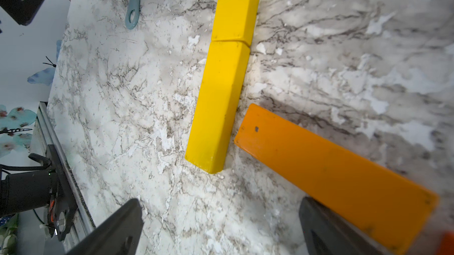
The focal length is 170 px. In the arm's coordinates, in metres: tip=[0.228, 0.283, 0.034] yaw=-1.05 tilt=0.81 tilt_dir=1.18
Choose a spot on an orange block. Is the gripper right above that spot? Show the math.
Orange block: pixel (334, 172)
Going straight down, the gripper lands at: (243, 194)
Offset right in the picture ≈ 0.056 m
Offset up in the picture ≈ 0.022 m
Picture right, in the arm's axes = (cos(yaw), sin(yaw)) = (cos(-1.05), sin(-1.05)) = (0.498, -0.867)
Picture up, in the arm's axes = (-sin(yaw), cos(yaw)) = (0.867, 0.498)
Move = offset right * picture right + offset up * picture up = 0.056 * (0.498, -0.867) + 0.022 * (0.867, 0.498) = (0.047, -0.038) m
Goal = tip + move = (0.228, 0.283) + (0.047, -0.038) = (0.275, 0.245) m
Length of the move = sqrt(0.047^2 + (-0.038)^2) = 0.060 m
Lined up (within 0.02 m)? 0.060 >= 0.02, so no
